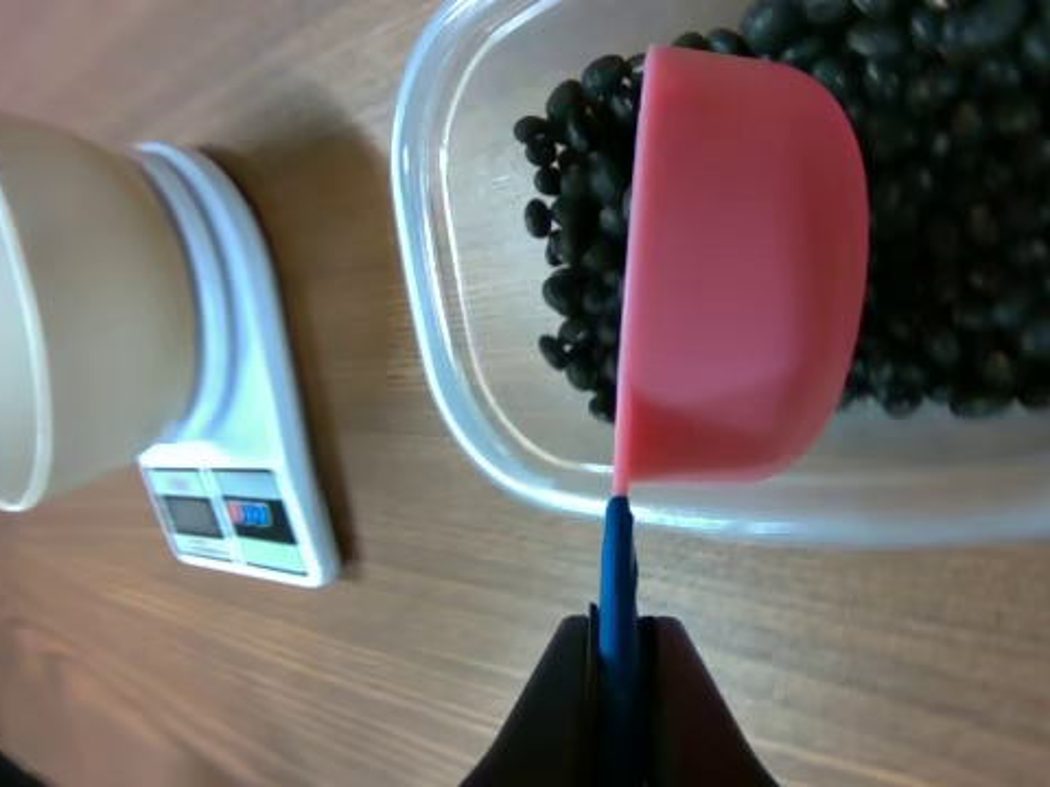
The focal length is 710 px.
<question>Check which of the small white scale and the bowl @ (1005, 484) is farther from the camera.</question>
<answer>The small white scale is further away.</answer>
<question>Determine the length of the pink scoop @ (751, 215).</question>
<answer>My estimate is 64 millimetres.</answer>
<question>The pink scoop @ (751, 215) is how far from the camera?</question>
<answer>It's about 100 millimetres away.</answer>
<question>Determine the distance from the pink scoop @ (751, 215) to the small white scale @ (226, 468).</question>
<answer>roughly 335 millimetres</answer>
